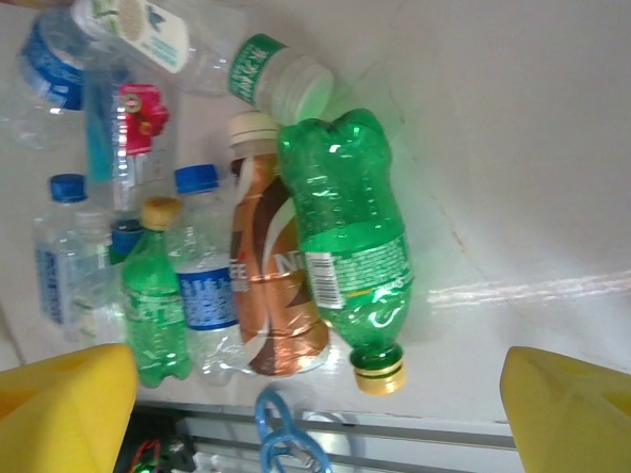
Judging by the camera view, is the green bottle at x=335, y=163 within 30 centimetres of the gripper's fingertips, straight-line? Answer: yes
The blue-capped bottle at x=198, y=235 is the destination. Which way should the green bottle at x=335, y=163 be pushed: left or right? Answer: left
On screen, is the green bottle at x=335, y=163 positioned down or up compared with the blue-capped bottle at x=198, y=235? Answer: up
